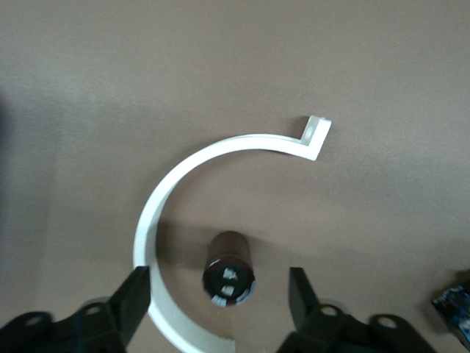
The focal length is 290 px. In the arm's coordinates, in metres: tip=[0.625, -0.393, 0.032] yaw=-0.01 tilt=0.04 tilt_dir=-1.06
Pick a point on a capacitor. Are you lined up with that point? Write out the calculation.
Capacitor: pixel (229, 271)
Going straight down, the gripper lands at: (219, 287)
Gap right in the image ≈ 0.007 m
Gap up in the image ≈ 0.014 m
Image right, in the arm's axes = (cos(yaw), sin(yaw)) = (cos(-0.01), sin(-0.01)) = (1.000, -0.010)
Image up, in the arm's axes = (-sin(yaw), cos(yaw)) = (0.010, 1.000)
Move = gap right × image right + gap up × image up = 0.007 × (1.000, -0.010) + 0.014 × (0.010, 1.000) = (0.007, 0.014) m
Goal = tip + move = (0.625, -0.393) + (0.007, 0.014) = (0.632, -0.379) m
Distance to move = √(0.007² + 0.014²) = 0.016 m
Lined up (within 0.02 m)? 0.016 < 0.02, so yes
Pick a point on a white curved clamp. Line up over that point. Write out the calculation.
White curved clamp: pixel (192, 165)
Going straight down, the gripper lands at: (219, 287)
Gap right in the image ≈ -0.014 m
Gap up in the image ≈ 0.070 m
Image right, in the arm's axes = (cos(yaw), sin(yaw)) = (cos(-0.01), sin(-0.01)) = (1.000, -0.010)
Image up, in the arm's axes = (-sin(yaw), cos(yaw)) = (0.010, 1.000)
Move = gap right × image right + gap up × image up = -0.014 × (1.000, -0.010) + 0.070 × (0.010, 1.000) = (-0.013, 0.070) m
Goal = tip + move = (0.625, -0.393) + (-0.013, 0.070) = (0.612, -0.323) m
Distance to move = √((-0.013)² + 0.070²) = 0.071 m
Lined up before the move (within 0.02 m)? 0.071 ≥ 0.02, so no
